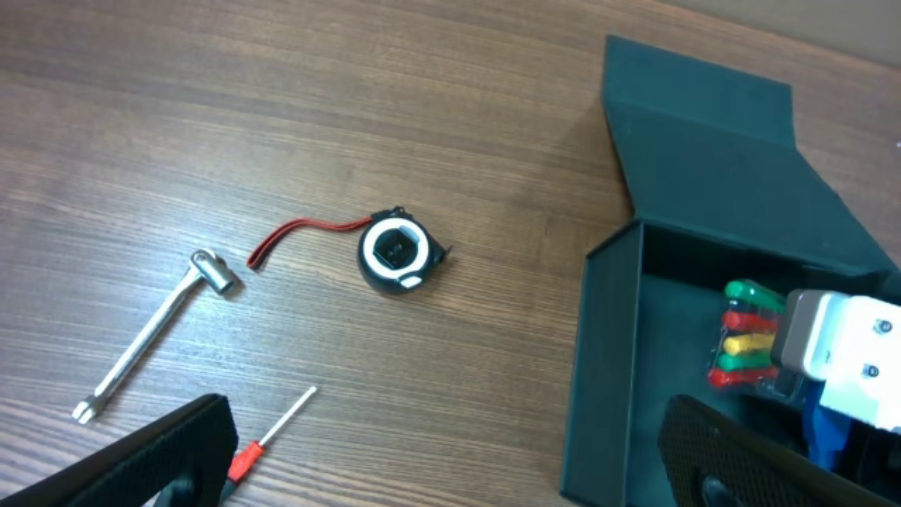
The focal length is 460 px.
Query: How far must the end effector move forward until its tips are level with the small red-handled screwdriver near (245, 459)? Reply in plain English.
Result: The approach-axis offset between the TCP and the small red-handled screwdriver near (245, 459) is 0.13 metres.
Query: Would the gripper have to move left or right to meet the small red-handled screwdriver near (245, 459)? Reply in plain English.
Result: To grasp the small red-handled screwdriver near (245, 459), the jaws have to slide left.
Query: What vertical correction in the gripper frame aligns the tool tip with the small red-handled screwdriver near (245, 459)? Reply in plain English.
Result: The up/down offset of the small red-handled screwdriver near (245, 459) from the tool axis, in the gripper's own frame, is 0.17 metres down.
